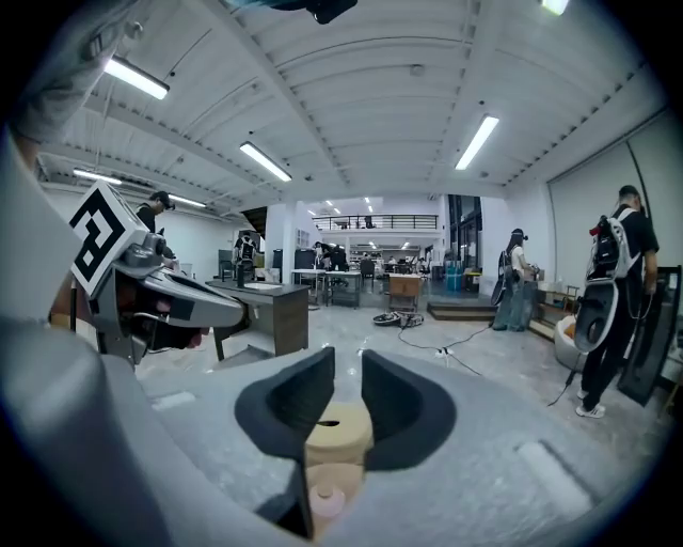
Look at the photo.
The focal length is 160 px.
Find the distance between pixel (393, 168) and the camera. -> Roughly 2.93 m.
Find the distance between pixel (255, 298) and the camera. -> Roughly 1.05 m.
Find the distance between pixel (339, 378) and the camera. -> Roughly 1.24 m.
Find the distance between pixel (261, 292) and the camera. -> Roughly 1.07 m.
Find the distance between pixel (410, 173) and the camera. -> Roughly 3.05 m.
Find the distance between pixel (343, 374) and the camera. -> Roughly 1.30 m.
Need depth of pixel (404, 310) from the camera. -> Somewhere near 3.30 m.
